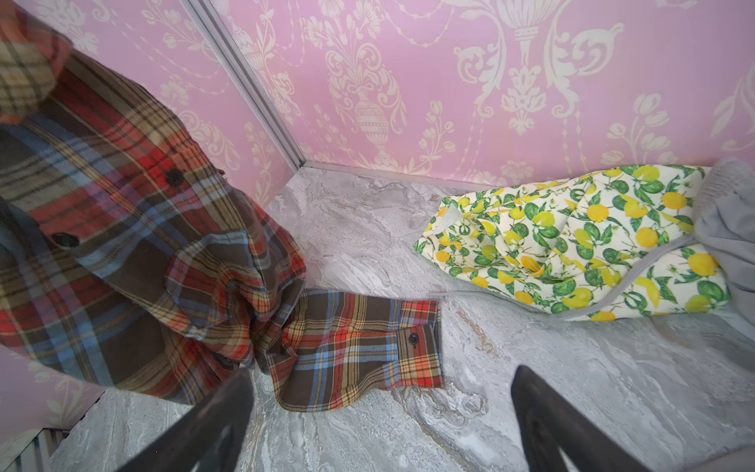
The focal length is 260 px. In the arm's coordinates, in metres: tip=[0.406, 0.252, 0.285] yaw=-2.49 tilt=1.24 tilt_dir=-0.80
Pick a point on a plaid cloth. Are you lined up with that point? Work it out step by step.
Plaid cloth: at (100, 174)
Spot straight below the gripper: (455, 457)
Offset right in the picture: about -0.188 m
Offset up in the picture: about 0.128 m
Picture right, in the arm's axes = (cos(yaw), sin(yaw)) = (cos(-2.49), sin(-2.49)) = (-0.795, -0.606)
Picture up, in the arm's axes = (-sin(yaw), cos(yaw)) = (0.606, -0.795)
Move = offset right * picture right + offset up * picture up = -0.188 * (-0.795, -0.606) + 0.128 * (0.606, -0.795) = (0.227, 0.012) m
Goal = tip + move = (0.406, 0.252) + (0.227, 0.012) = (0.633, 0.264) m
Length of the move = sqrt(0.227^2 + 0.012^2) = 0.227 m
Lined up (within 0.02 m)? 0.227 >= 0.02, so no
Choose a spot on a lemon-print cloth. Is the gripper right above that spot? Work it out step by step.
Lemon-print cloth: at (546, 243)
Spot straight below the gripper: (455, 457)
Offset right in the picture: about 0.157 m
Offset up in the picture: about 0.190 m
Picture right, in the arm's axes = (cos(yaw), sin(yaw)) = (cos(-2.49), sin(-2.49)) = (-0.795, -0.606)
Picture up, in the arm's axes = (-sin(yaw), cos(yaw)) = (0.606, -0.795)
Move = offset right * picture right + offset up * picture up = 0.157 * (-0.795, -0.606) + 0.190 * (0.606, -0.795) = (-0.010, -0.246) m
Goal = tip + move = (0.406, 0.252) + (-0.010, -0.246) = (0.396, 0.006) m
Length of the move = sqrt((-0.010)^2 + (-0.246)^2) = 0.246 m
Lined up (within 0.02 m)? 0.246 >= 0.02, so no
